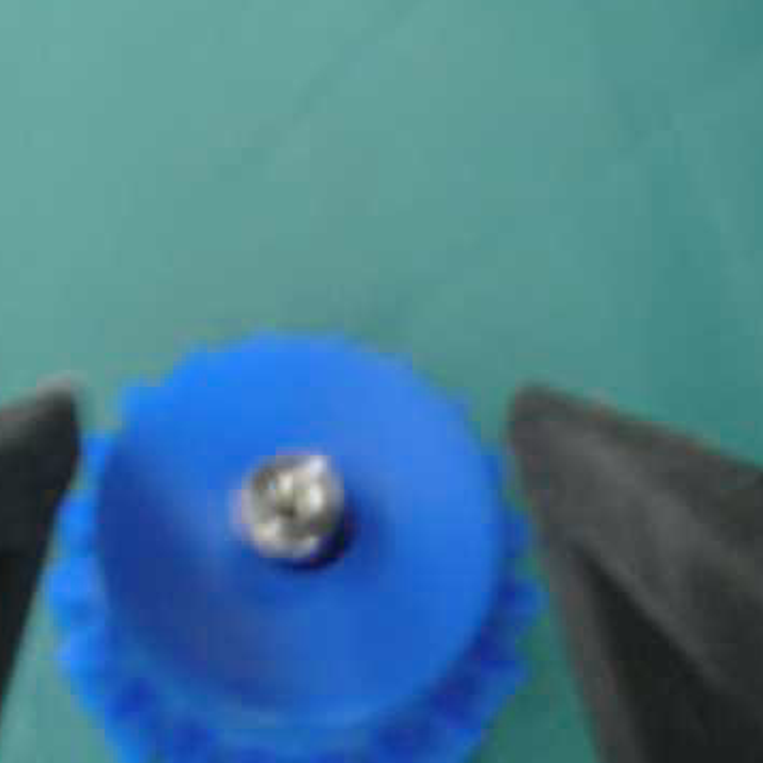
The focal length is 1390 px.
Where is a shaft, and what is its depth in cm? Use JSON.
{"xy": [291, 505], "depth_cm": 16.1}
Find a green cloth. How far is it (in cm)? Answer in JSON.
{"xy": [310, 54], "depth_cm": 24.8}
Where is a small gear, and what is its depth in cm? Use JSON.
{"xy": [293, 569], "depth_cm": 16.4}
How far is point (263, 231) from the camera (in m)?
0.232
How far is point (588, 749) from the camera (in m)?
0.199
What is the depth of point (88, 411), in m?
0.216
